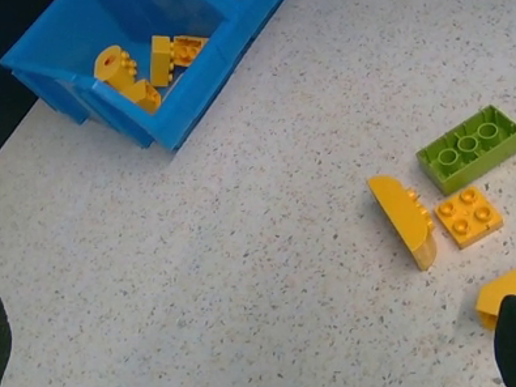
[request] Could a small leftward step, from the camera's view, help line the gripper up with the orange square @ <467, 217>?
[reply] no
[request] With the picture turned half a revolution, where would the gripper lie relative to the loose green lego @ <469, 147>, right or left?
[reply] right
